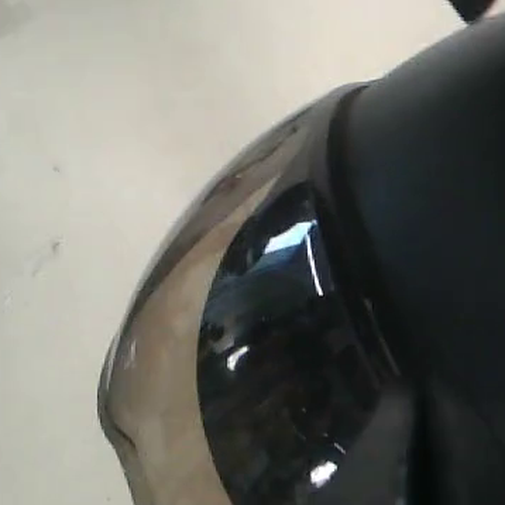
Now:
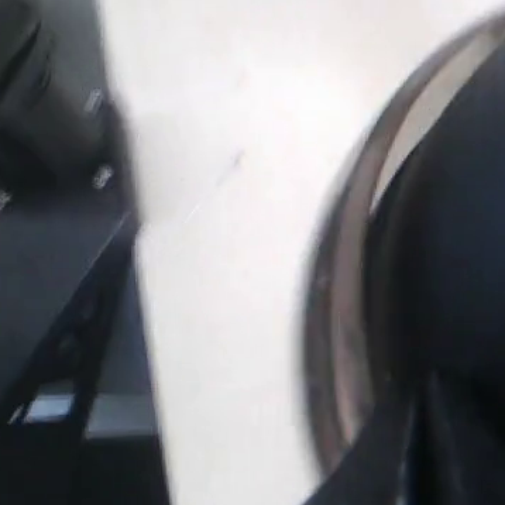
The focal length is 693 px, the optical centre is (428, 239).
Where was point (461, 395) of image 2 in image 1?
on the gripper
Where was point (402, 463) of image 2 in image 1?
on the gripper
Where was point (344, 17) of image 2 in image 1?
[168, 110]
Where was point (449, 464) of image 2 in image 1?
on the gripper
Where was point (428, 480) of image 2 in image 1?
on the gripper
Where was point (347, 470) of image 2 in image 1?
on the gripper
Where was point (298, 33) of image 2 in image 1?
[122, 124]
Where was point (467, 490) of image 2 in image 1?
on the gripper
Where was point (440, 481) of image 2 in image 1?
on the gripper
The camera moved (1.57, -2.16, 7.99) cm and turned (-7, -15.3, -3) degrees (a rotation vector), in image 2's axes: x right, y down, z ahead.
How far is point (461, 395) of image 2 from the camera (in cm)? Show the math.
Match in image 1: it moves with the camera, so can't triangulate
Estimated depth ≈ 10.7 cm
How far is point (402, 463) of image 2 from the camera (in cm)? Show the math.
Match in image 1: it moves with the camera, so can't triangulate
Estimated depth ≈ 8.6 cm
